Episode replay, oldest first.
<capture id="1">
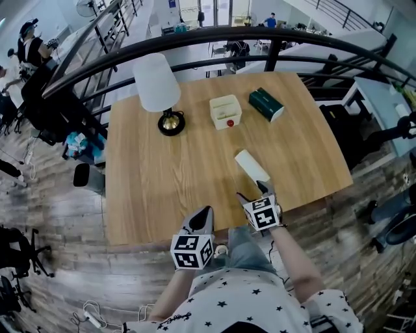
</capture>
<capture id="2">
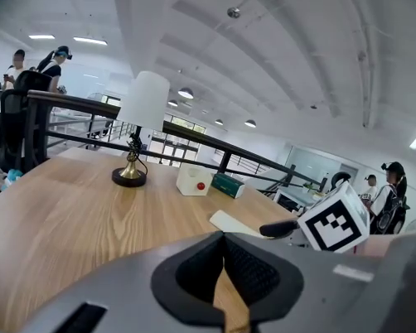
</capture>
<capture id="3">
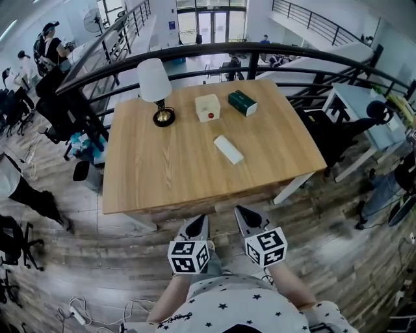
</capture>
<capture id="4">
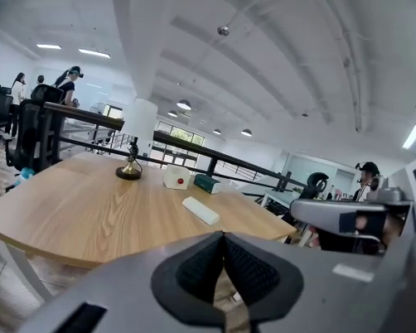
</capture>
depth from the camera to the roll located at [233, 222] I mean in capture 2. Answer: 35.5 centimetres
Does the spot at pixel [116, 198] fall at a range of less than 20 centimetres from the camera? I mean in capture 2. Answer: No
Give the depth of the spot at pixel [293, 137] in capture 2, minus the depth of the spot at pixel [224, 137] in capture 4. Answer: -241.3 centimetres
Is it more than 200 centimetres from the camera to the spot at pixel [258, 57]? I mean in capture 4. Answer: Yes
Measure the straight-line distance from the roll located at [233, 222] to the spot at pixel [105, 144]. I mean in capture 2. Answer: 86.2 centimetres
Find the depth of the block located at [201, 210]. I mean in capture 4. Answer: 47.5 centimetres
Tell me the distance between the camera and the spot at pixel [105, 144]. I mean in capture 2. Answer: 68.5 centimetres
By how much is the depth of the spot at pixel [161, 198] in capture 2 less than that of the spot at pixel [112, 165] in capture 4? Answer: 24.7 centimetres
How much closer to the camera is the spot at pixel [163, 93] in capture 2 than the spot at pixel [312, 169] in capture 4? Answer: 427.7 centimetres
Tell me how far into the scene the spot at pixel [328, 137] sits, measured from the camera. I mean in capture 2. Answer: 371.5 centimetres
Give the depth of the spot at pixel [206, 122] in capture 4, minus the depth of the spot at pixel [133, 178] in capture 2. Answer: 656.6 centimetres
